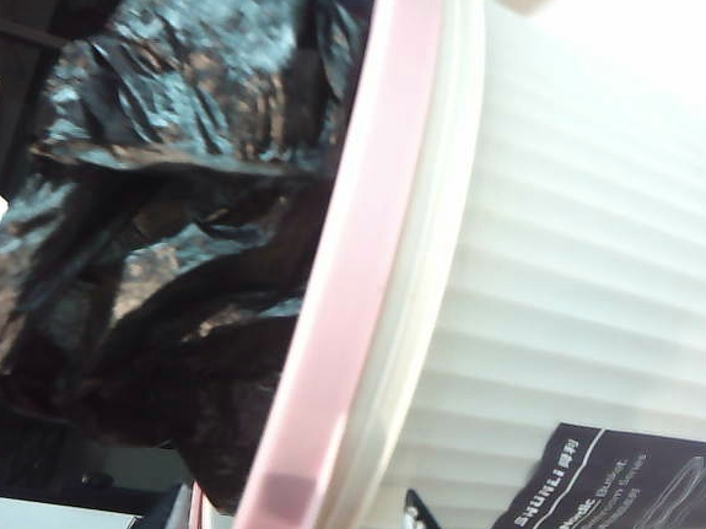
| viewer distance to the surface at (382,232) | 9.9 centimeters |
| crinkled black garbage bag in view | yes |
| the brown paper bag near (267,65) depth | not in this picture |
